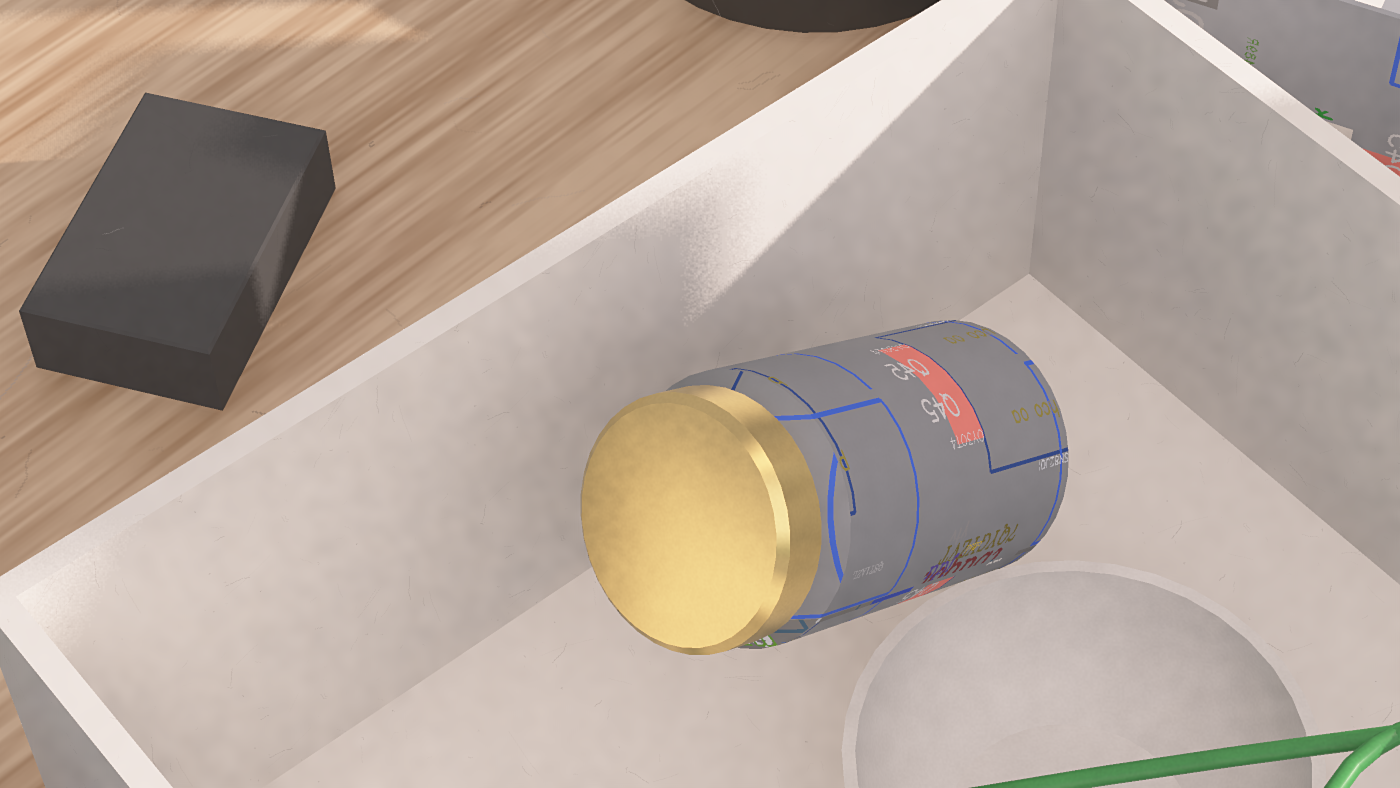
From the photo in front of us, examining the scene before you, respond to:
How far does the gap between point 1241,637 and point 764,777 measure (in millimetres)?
116

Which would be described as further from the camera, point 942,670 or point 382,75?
point 382,75

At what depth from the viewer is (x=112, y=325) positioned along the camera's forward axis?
0.753m

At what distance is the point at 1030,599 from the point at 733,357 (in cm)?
9.3

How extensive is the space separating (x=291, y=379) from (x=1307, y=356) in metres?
0.263

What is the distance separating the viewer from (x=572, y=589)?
725mm

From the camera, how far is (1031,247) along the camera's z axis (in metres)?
0.778

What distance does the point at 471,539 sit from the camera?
684mm

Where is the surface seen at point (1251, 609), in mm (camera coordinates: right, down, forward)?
(135, 53, 718)

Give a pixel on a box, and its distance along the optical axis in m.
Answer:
(180,251), 0.768 m

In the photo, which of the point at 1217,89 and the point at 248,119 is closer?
the point at 1217,89

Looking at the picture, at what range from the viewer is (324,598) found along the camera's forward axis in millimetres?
659

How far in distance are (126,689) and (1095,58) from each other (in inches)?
10.75

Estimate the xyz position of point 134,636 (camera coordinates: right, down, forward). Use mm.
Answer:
(-119, 51, 620)

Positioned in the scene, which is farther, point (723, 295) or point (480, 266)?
point (480, 266)

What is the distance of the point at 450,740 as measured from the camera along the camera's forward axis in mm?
699

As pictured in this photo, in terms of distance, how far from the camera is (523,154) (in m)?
0.821

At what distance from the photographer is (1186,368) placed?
2.454ft
